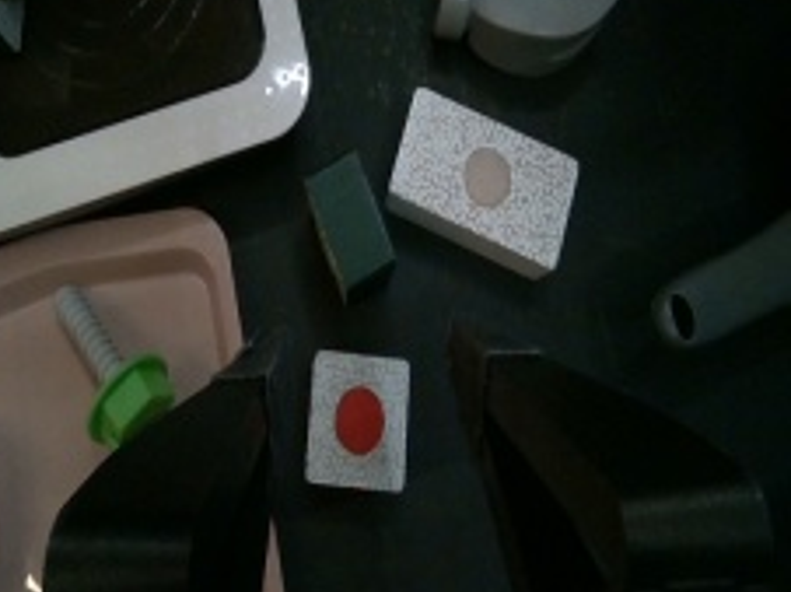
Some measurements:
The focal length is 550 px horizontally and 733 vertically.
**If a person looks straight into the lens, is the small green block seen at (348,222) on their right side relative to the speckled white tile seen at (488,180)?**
Yes.

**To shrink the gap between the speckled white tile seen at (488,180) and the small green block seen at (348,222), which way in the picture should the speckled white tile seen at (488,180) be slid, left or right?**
Left.

